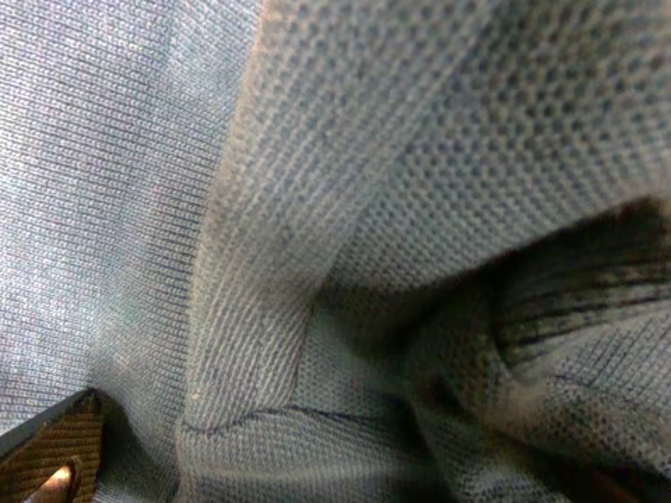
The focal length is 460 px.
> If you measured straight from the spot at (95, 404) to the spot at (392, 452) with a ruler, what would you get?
60 mm.
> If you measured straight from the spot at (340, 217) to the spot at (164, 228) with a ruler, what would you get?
39 mm.
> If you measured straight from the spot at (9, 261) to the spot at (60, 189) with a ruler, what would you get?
19 mm.
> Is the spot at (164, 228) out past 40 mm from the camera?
Yes.
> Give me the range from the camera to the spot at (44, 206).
82 mm.
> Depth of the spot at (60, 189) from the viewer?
82 mm.
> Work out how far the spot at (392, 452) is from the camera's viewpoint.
82 mm.
